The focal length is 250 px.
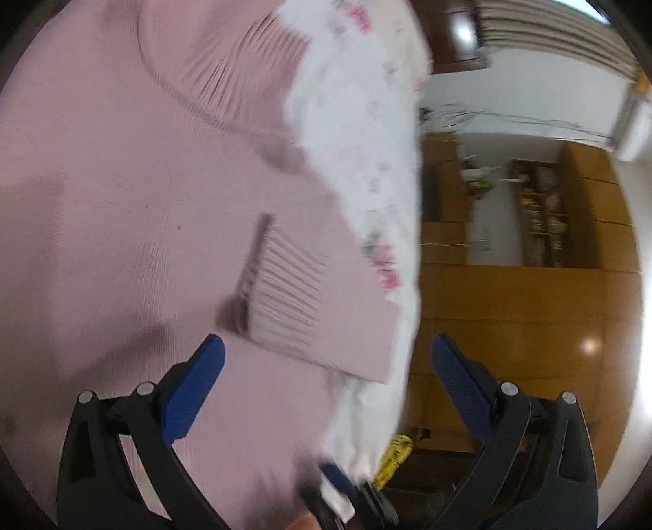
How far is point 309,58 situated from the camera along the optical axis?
0.20 meters

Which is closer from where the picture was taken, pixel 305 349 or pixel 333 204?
pixel 305 349

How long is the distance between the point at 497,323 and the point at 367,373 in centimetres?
146.1

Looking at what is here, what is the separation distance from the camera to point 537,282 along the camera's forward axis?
1246mm

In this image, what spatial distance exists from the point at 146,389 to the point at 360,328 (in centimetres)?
26.0

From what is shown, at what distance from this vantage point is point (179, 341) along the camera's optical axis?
107 mm

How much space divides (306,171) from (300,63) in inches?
4.92

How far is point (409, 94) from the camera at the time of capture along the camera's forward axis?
0.77 m

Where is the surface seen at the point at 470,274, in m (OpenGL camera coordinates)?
(0.959, -0.046, -1.486)

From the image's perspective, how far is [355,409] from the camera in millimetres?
301

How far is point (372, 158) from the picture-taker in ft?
1.16

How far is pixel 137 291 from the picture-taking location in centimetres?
8.9

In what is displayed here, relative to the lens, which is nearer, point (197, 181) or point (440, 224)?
point (197, 181)

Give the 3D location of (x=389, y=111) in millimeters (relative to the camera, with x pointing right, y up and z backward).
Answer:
(138, 348, -465)

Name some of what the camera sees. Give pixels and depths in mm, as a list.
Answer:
- ribbed cuff [294,294]: 192 mm
- sweater [122,203]: 80 mm

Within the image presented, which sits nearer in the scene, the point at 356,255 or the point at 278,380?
the point at 278,380

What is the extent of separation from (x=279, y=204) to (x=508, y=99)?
219.3cm

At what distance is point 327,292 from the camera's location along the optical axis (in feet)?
0.77
